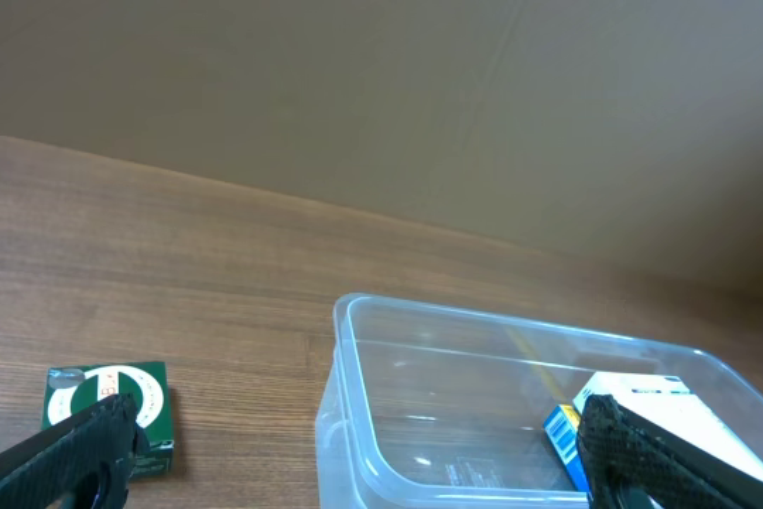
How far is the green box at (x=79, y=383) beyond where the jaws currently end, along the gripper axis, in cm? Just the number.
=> 12.6
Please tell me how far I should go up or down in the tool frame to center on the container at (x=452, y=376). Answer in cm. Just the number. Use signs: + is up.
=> -15.0
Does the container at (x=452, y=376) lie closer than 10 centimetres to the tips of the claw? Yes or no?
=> no
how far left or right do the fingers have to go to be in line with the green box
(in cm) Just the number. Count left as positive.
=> 15.7
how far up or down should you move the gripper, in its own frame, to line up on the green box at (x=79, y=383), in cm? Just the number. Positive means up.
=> -10.5
